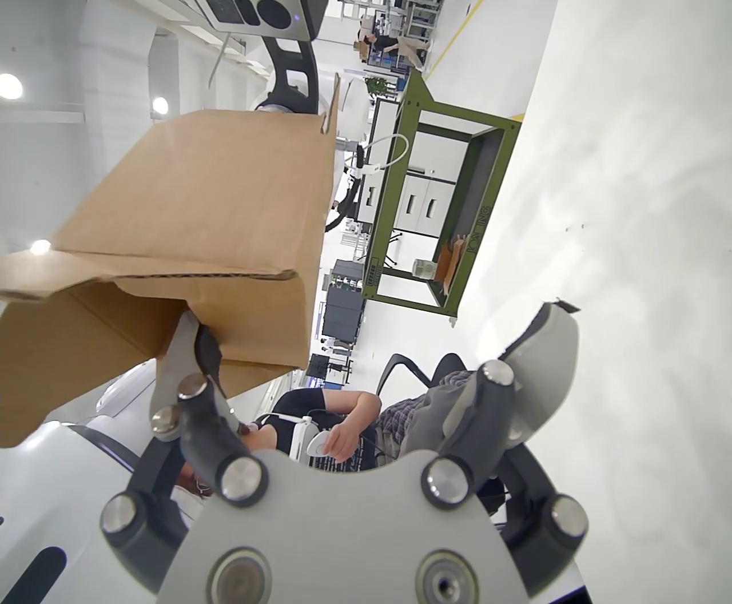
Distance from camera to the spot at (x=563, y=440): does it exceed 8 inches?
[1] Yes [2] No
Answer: [1] Yes
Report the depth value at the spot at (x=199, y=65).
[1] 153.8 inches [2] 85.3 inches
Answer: [1] 153.8 inches
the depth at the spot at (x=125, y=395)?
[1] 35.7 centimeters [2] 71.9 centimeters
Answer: [1] 35.7 centimeters
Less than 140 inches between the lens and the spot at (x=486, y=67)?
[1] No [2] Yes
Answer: [2] Yes
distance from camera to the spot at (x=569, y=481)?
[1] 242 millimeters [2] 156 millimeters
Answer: [1] 242 millimeters
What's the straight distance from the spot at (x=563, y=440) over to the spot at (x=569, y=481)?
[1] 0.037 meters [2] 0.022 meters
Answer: [1] 0.037 meters
